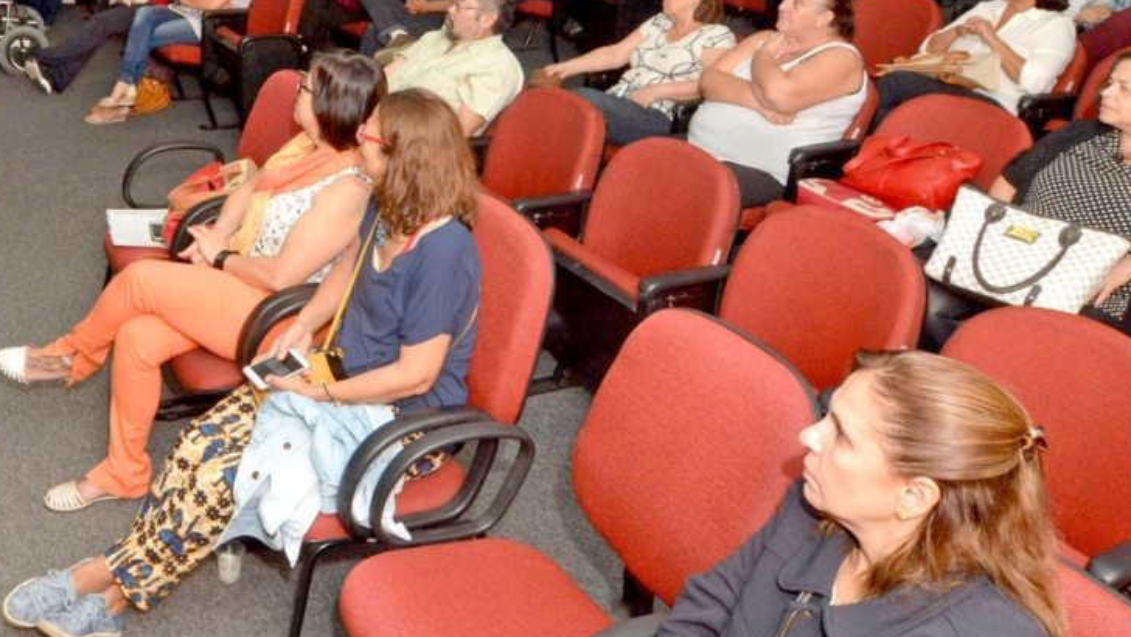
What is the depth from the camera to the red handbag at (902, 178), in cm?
333.6
